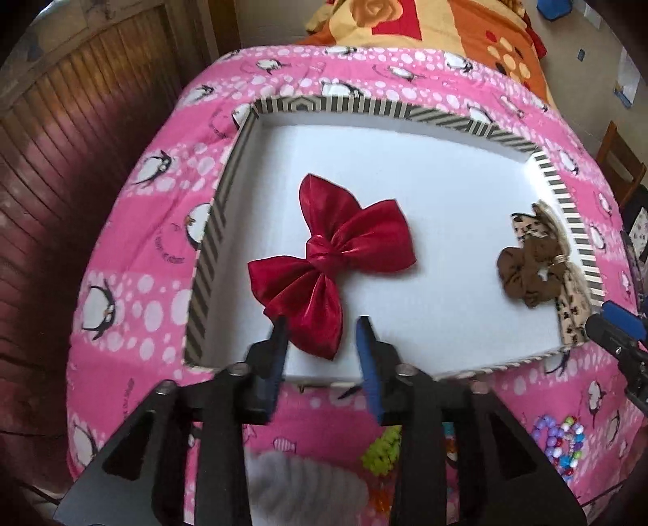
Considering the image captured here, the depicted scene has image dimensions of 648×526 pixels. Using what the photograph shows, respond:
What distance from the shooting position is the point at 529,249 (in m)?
0.149

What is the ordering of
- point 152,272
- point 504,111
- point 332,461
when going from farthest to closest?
point 504,111 > point 152,272 > point 332,461

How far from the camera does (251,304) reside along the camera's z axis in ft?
0.488

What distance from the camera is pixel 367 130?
21.7 cm

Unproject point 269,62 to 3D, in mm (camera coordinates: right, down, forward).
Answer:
(-76, -299, 272)

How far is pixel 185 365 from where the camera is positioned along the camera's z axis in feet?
0.330

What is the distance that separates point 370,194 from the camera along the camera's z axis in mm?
184

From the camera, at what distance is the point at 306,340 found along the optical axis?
0.432 feet

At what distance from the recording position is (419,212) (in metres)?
0.179

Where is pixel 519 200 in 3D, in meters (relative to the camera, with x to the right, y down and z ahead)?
(0.204, -0.067, 0.191)

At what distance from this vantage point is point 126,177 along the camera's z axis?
0.317 metres

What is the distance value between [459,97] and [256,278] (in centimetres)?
34.0

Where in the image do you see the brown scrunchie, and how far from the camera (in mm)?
(526, 271), 135 mm

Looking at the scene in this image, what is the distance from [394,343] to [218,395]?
10.8 centimetres

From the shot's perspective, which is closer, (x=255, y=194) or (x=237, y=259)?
(x=237, y=259)

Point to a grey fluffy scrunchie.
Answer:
[307, 485]

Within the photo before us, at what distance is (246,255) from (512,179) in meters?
0.276

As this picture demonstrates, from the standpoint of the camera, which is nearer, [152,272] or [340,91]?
[152,272]

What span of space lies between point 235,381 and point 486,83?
0.476m

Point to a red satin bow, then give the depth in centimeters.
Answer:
(335, 262), 14.3 centimeters
